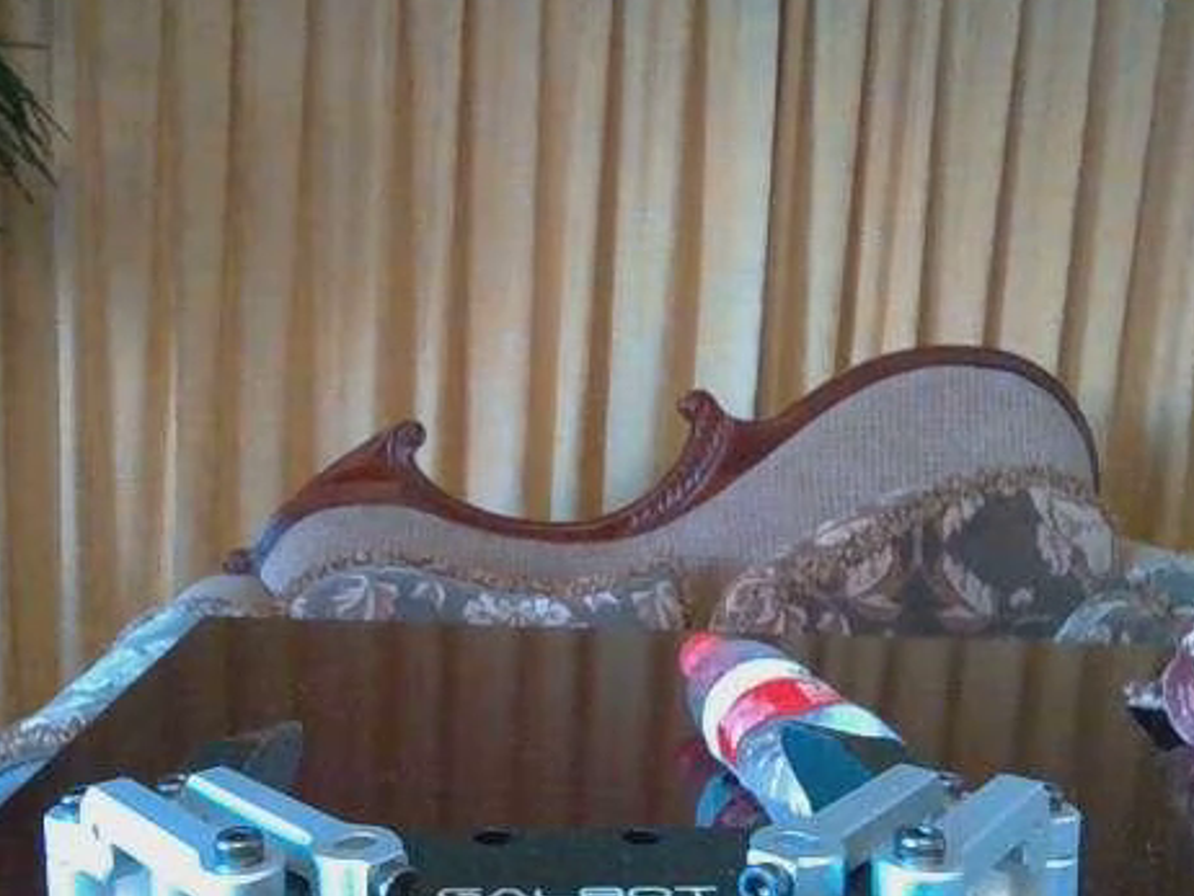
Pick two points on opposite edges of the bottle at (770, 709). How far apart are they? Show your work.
Physical size: about 6.2 cm
Opposite edges: (718, 758), (809, 674)
Size in the image = sqrt((809 - 718)^2 + (758 - 674)^2) = 124 px
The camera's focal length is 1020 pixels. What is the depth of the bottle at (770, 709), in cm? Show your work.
Distance = focal length * physical size / size in the image = 1020 * 6.2 / 124 = 51.0 cm
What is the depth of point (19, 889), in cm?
39.3
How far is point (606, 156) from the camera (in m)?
2.41
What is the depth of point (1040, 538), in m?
1.72
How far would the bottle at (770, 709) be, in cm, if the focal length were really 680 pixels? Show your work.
Distance = focal length * physical size / size in the image = 680 * 6.2 / 124 = 34.0 cm
